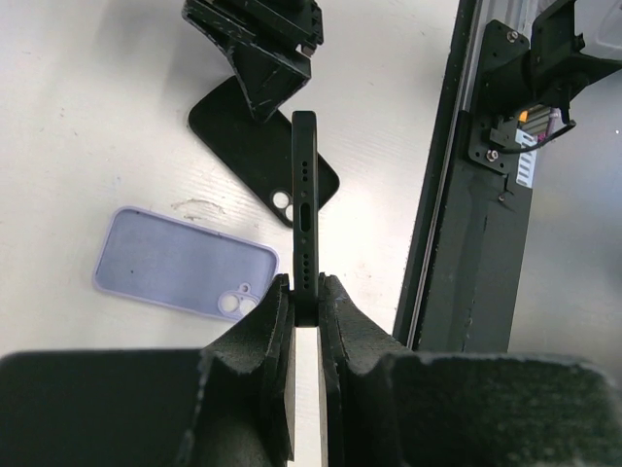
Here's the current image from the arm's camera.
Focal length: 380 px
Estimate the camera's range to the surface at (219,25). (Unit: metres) I'd estimate 0.260 metres.
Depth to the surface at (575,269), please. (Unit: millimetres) Looks like 520 millimetres.
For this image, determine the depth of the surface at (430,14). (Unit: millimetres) About 466 millimetres from the camera.
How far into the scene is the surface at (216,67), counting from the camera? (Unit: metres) Around 0.368 metres.
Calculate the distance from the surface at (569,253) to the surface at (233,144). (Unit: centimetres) Close to 46.8 centimetres.
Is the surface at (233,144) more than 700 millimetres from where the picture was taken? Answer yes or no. No
